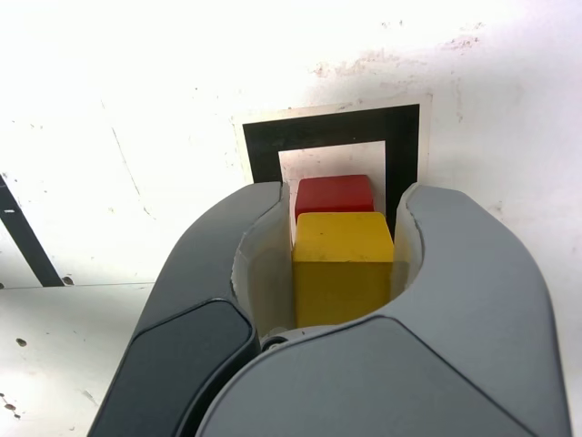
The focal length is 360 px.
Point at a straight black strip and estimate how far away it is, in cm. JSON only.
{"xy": [13, 218], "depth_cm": 25.2}
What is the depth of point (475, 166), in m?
0.201
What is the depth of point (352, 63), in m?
0.181
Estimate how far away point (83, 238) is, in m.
0.254
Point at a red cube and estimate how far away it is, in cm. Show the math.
Position in the image: (334, 193)
Opposite edges: (296, 200), (371, 191)
Size in the image = sqrt((371 - 296)**2 + (200 - 191)**2) = 76 px
Real size ~ 4.1 cm
Distance = focal length * real size / size in the image = 360 * 4.1 / 76 = 19.4 cm
